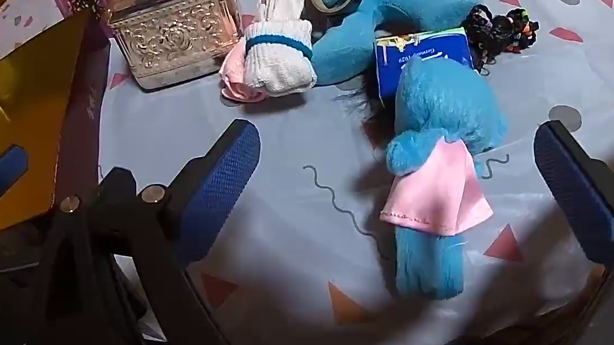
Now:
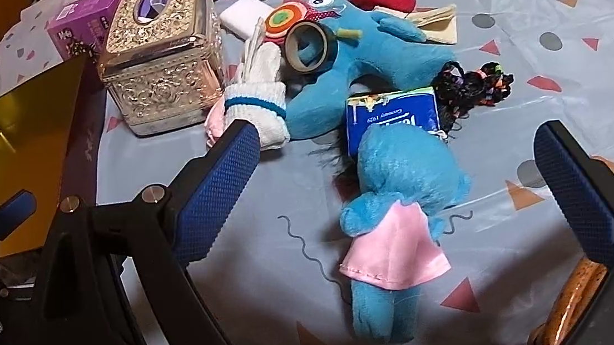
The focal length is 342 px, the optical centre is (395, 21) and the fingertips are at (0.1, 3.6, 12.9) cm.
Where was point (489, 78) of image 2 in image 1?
[516, 23]
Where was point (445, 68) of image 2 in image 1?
[474, 10]
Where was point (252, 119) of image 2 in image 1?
[277, 60]
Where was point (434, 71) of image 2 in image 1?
[463, 14]
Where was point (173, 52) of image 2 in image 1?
out of view
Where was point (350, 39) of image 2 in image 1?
out of view
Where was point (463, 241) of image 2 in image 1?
[501, 186]
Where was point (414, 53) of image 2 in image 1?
out of view
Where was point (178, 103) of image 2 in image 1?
[191, 50]
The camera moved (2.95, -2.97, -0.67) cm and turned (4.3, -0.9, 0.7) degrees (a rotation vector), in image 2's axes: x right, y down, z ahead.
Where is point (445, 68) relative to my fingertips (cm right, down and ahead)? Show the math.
Match in image 1: (474, 10)
Lens distortion: small
With the camera's turn undone = (474, 10) rotated by (-4.3, 0.9, -0.7) degrees = (480, 35)
Parallax in x = 480 - 445 = 35 px
Pixels from centre = 480 - 395 = 85 px
Depth = (focal length × move right - pixels from centre × move ahead) / parallax = (342 × 2.95 - 85 × (-0.67)) / 35 = (1008.9 - (-56.95)) / 35 = 1065.85 / 35 = 30.5 cm
Right of the camera = (x - centre x) × depth / focal length = (445 - 395) × 30.5 / 342 = 4.5 cm
Down from the camera = (y - centre y) × depth / focal length = (68 - 21) × 30.5 / 342 = 4.2 cm
Offset = (right, down, depth) - fingertips = (4.5, 4.2, 30.5) - (0.1, 3.6, 12.9) = (4.4, 0.6, 17.6) cm
Is that point where the fingertips would close? no
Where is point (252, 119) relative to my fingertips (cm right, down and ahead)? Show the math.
Match in image 1: (277, 60)
Lens distortion: too large to triangulate
Estimated depth ≈ 23.6 cm
Right of the camera ≈ -10.8 cm
Down from the camera ≈ 7.4 cm
Offset = (right, down, depth) - fingertips = (-10.8, 7.4, 23.6) - (0.1, 3.6, 12.9) = (-10.9, 3.8, 10.7) cm
Is that point where the fingertips would close? no
